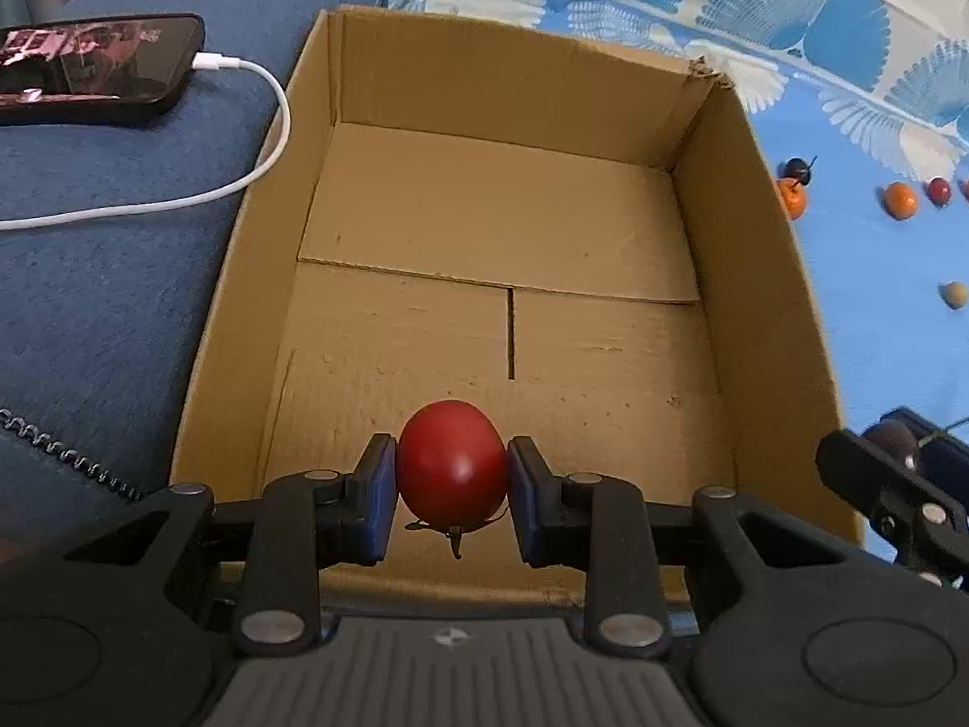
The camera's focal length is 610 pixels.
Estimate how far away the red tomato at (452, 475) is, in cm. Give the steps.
Physical size ≈ 3.0 cm
Edges: (452, 400), (452, 527)
Size in the image = 527 - 400 = 127 px
Depth = focal length * physical size / size in the image = 610 * 3.0 / 127 = 14.4 cm
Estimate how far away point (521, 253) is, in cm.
40.1
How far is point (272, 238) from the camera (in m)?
0.305
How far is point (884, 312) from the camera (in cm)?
44.7
